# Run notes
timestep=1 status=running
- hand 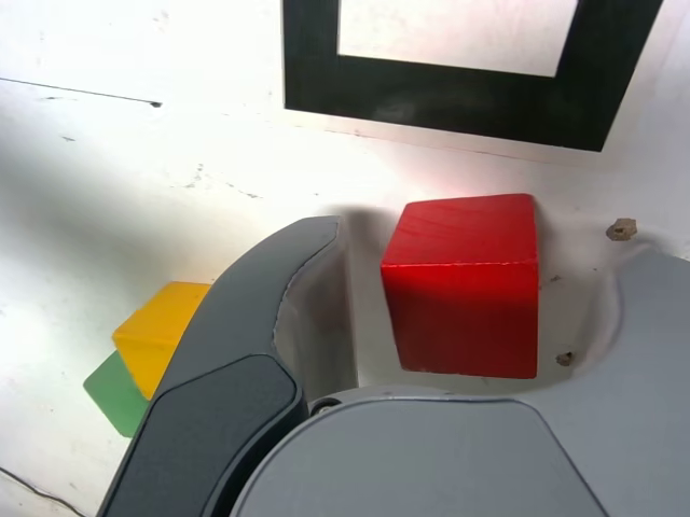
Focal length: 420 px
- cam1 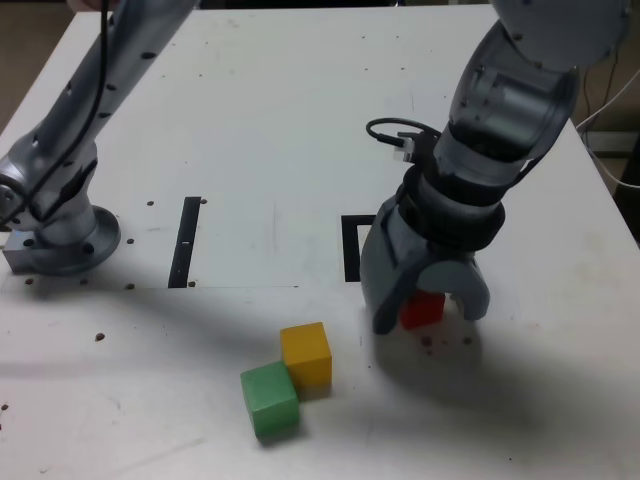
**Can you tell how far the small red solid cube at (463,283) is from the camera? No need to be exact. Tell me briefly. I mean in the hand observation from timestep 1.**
Its depth is about 106 mm.

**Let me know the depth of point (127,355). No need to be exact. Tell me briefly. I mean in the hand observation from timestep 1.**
176 mm from the camera.

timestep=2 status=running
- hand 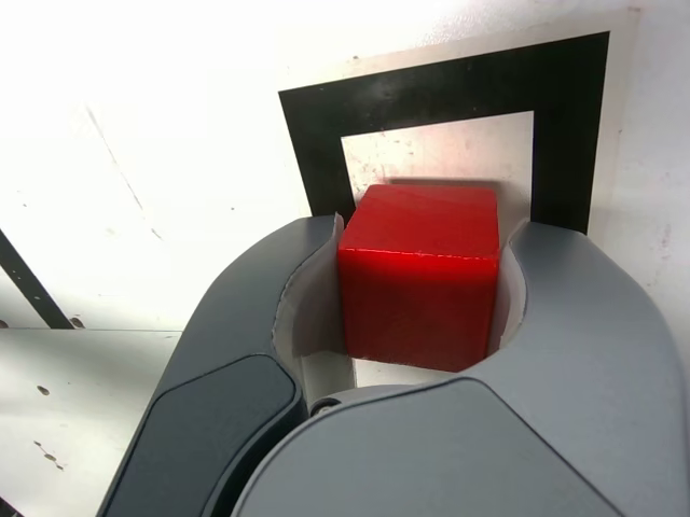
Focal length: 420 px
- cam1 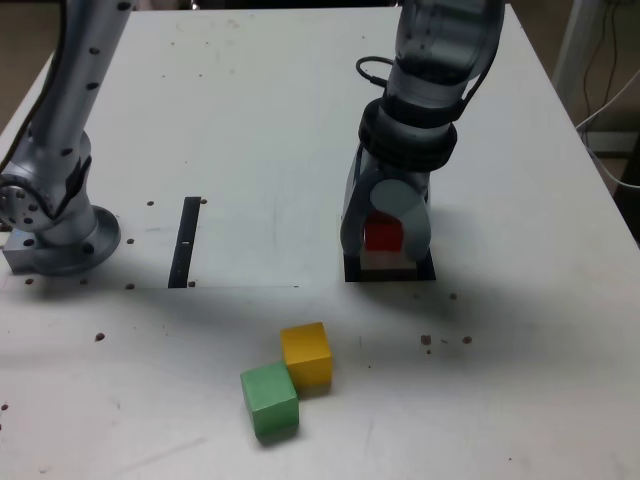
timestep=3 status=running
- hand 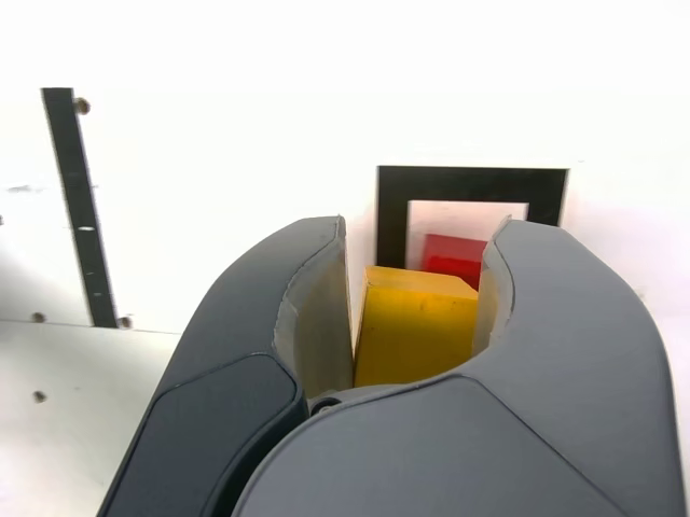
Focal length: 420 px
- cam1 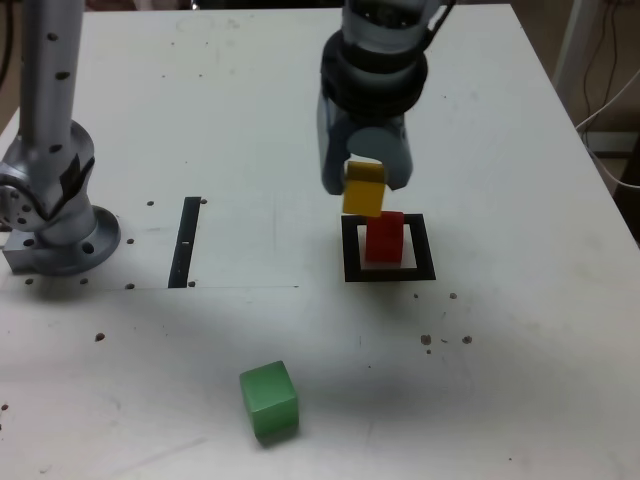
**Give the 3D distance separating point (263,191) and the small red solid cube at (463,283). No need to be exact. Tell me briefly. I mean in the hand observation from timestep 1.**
88 mm or so.

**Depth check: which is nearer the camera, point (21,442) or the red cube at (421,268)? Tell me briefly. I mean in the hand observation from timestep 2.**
The nearer one is the red cube at (421,268).

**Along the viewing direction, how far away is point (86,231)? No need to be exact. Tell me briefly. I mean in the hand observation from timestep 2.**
Close to 200 mm.

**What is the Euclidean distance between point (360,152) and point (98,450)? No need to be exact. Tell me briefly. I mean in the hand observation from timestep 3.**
My estimate is 296 mm.

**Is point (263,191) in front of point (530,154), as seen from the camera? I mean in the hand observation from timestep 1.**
no

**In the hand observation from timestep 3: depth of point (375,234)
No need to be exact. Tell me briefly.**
I'd say 237 mm.

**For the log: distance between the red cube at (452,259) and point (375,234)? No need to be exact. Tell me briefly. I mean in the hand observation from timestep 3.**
roughly 56 mm

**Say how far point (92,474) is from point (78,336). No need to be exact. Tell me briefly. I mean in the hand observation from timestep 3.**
I get 123 mm.

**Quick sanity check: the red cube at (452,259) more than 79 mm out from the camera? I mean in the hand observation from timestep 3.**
yes

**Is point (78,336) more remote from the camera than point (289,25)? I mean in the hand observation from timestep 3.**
yes

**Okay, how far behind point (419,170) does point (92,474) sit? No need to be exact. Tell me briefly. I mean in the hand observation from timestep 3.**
Estimated 102 mm.

